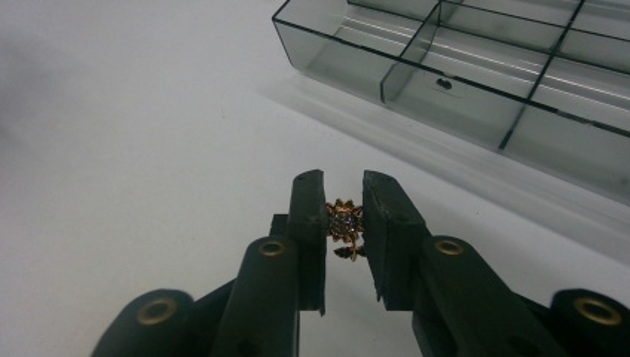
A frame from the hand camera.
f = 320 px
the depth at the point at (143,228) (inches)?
Estimated at 6.9 inches.
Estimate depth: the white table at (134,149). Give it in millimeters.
It's roughly 204 millimeters from the lens.
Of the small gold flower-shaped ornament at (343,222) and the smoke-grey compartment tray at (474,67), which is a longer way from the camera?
The smoke-grey compartment tray, it's more distant.
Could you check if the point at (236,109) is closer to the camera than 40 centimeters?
yes
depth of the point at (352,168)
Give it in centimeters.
The camera is 16.4 centimeters from the point at (352,168).
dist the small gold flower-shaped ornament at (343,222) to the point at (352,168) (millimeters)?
Straight line: 77 millimeters.
